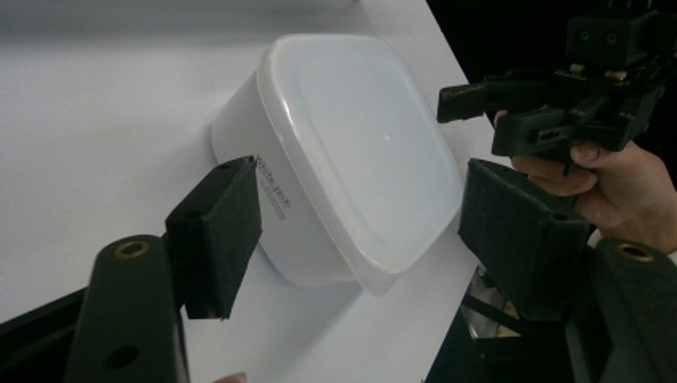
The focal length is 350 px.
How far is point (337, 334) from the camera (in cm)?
19.1
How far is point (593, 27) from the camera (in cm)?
23.6
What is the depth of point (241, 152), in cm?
15.4
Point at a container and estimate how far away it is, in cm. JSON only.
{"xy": [328, 115], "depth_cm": 14.6}
